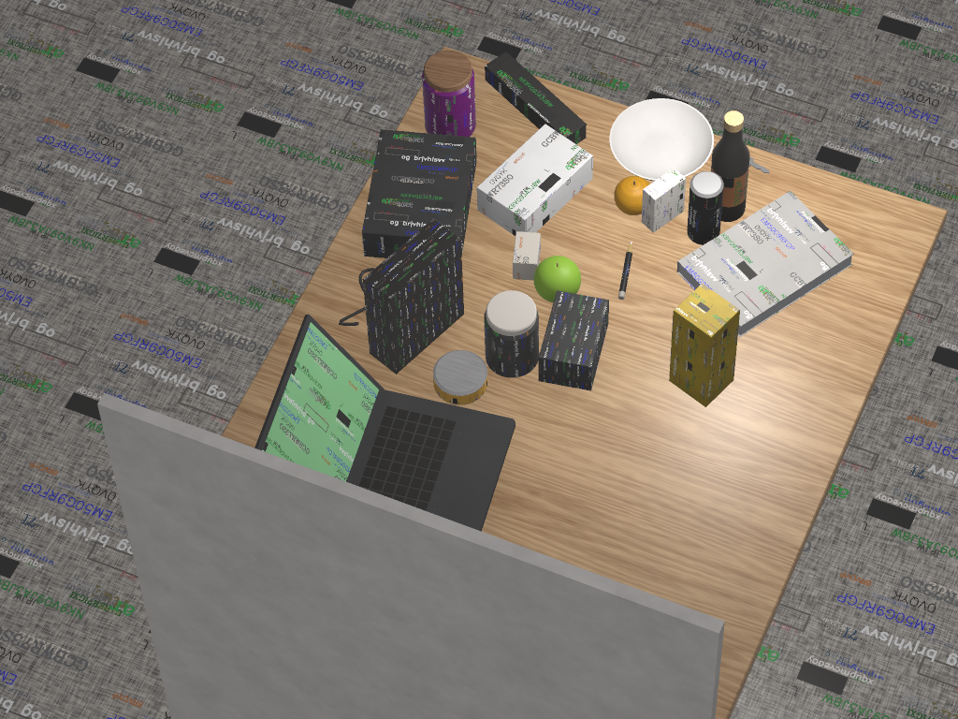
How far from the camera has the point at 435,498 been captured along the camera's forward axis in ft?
14.796

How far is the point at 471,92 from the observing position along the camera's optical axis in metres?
4.818

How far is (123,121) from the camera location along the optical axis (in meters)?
5.938

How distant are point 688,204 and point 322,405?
73.7 cm

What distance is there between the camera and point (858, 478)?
543.6cm

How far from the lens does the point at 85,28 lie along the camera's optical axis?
607.5 cm

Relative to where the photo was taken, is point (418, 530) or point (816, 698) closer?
point (418, 530)

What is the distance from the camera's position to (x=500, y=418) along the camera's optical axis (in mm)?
4588

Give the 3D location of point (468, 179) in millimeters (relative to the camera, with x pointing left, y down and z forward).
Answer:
(17, -290, 4781)

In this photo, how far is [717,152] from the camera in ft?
15.383

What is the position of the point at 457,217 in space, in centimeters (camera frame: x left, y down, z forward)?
(3.4, -22.6, 473.8)

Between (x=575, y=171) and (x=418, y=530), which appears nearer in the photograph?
(x=418, y=530)

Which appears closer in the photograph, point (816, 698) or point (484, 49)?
point (816, 698)

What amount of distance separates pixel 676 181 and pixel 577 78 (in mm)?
1273

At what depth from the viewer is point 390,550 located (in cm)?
406.7

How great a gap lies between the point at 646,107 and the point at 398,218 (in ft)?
1.567

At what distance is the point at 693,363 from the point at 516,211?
0.418m

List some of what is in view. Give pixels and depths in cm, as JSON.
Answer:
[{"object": "box", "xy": [413, 296], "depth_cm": 453.7}, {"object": "jar", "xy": [449, 95], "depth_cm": 479.3}]
